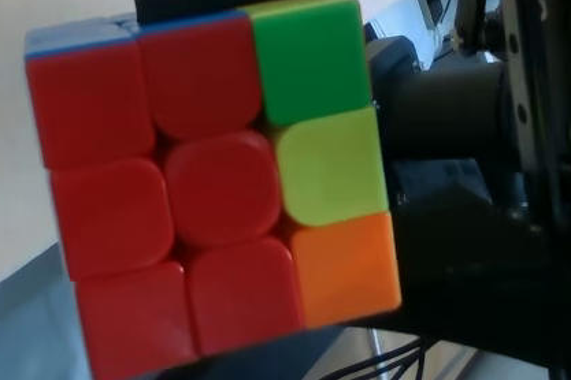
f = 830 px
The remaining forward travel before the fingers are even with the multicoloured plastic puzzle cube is 0.9 inches.
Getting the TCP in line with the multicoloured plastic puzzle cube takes 0.0 inches to the left and 0.5 inches up.
